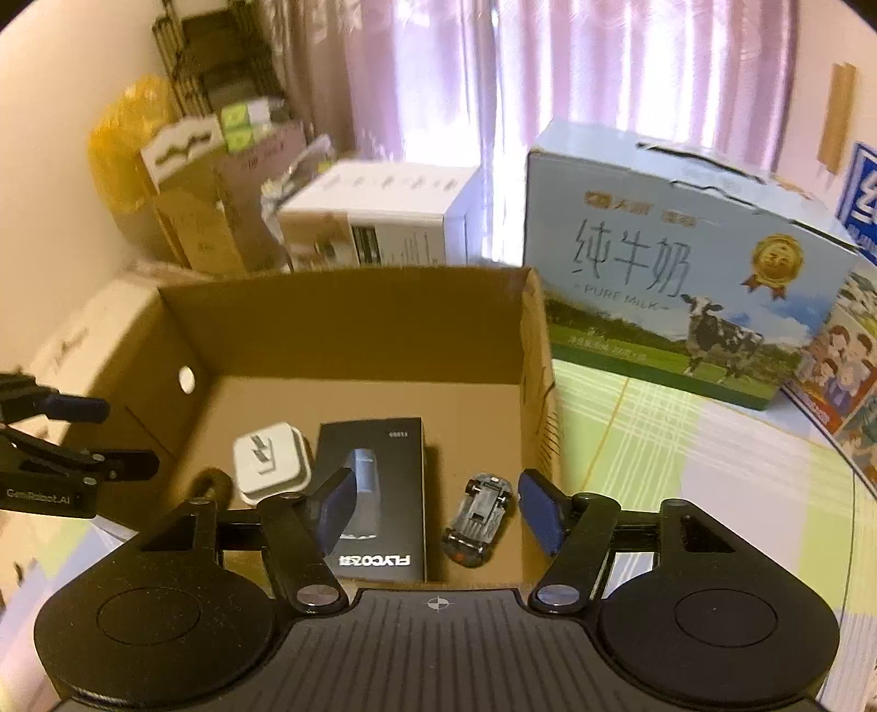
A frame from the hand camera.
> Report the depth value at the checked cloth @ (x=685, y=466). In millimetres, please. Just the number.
291
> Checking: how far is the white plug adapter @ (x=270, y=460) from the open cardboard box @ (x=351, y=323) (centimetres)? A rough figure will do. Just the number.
13
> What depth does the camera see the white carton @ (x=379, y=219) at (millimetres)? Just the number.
335
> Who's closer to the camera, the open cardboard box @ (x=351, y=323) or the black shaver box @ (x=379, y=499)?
black shaver box
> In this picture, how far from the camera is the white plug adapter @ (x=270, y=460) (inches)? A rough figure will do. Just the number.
12
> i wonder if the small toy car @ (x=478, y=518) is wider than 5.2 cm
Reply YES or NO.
NO.
